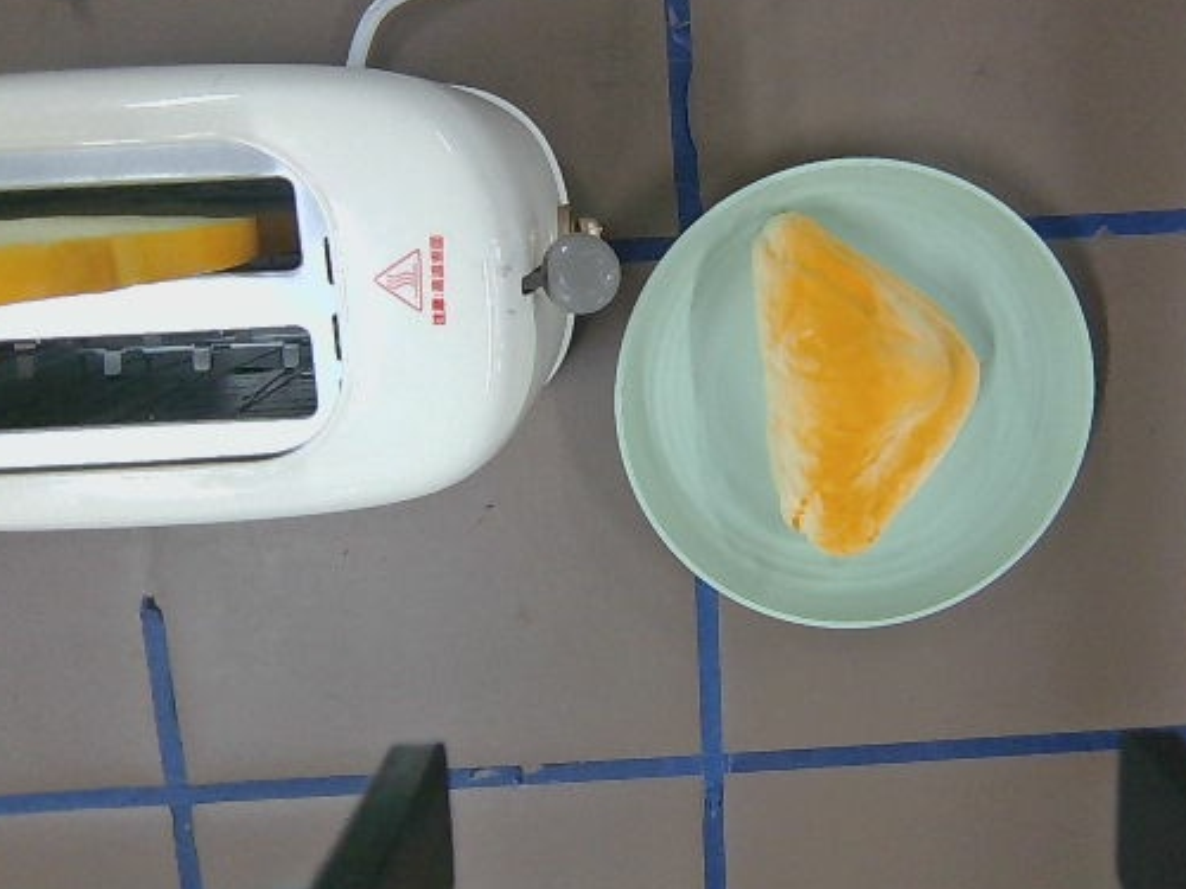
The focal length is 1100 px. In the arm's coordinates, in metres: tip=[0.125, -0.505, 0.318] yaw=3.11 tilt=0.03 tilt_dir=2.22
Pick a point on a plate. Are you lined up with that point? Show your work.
Plate: pixel (1023, 482)
Where the gripper would land: (710, 411)
Offset right in the picture: about 0.136 m
Offset up in the picture: about -0.033 m
Picture right, in the arm's axes = (cos(yaw), sin(yaw)) = (cos(3.11), sin(3.11)) = (-1.000, 0.032)
Picture up, in the arm's axes = (-sin(yaw), cos(yaw)) = (-0.032, -1.000)
Move = offset right * picture right + offset up * picture up = 0.136 * (-1.000, 0.032) + (-0.033) * (-0.032, -1.000) = (-0.135, 0.037) m
New position = tip + move = (0.125, -0.505) + (-0.135, 0.037) = (-0.010, -0.468) m
Distance to move = sqrt((-0.135)^2 + 0.037^2) = 0.140 m
Lined up (within 0.02 m)? 0.140 >= 0.02, so no
